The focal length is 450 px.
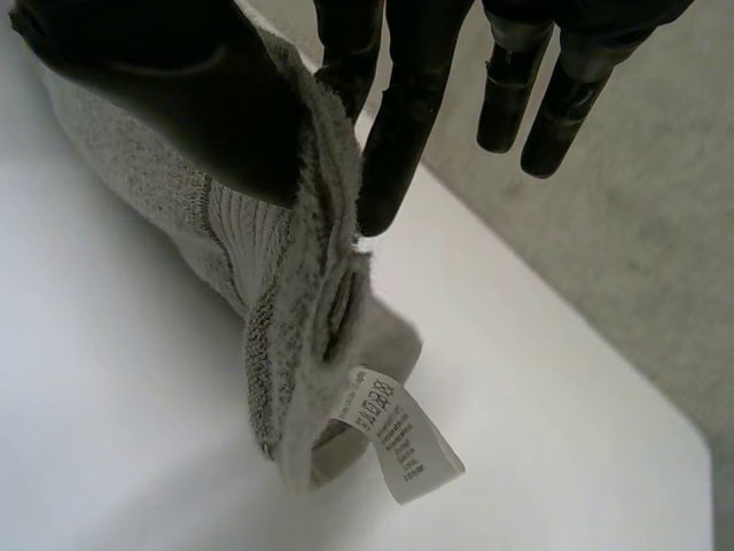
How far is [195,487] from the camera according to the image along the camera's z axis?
34.7 centimetres

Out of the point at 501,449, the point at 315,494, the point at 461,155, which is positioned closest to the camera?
the point at 315,494

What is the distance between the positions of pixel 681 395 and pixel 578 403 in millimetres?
193

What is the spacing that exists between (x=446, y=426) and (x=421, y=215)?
31.8 centimetres

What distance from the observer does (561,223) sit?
0.683 m

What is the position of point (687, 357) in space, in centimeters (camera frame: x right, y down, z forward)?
(45.2, 11.9, 62.3)

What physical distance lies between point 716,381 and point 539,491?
0.337 meters

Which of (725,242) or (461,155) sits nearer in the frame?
(725,242)

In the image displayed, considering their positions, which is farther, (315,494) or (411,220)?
(411,220)

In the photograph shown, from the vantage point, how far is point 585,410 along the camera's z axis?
568mm

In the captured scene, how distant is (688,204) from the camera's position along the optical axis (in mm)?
583

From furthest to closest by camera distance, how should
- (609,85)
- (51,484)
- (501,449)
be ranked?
1. (609,85)
2. (501,449)
3. (51,484)

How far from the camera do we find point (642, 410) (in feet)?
2.011

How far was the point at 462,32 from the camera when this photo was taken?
70.2 centimetres

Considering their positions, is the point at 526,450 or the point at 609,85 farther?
the point at 609,85

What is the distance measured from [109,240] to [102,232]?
1.1cm

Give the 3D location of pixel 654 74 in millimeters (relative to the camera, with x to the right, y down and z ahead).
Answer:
(374, -253, 573)

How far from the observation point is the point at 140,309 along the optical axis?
406 mm

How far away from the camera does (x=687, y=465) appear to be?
579 millimetres

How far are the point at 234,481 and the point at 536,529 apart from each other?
0.295m

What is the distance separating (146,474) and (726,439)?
0.726 m

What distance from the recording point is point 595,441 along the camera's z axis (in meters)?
0.541

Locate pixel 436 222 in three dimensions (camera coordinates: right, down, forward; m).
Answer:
(0.110, -0.074, 0.679)
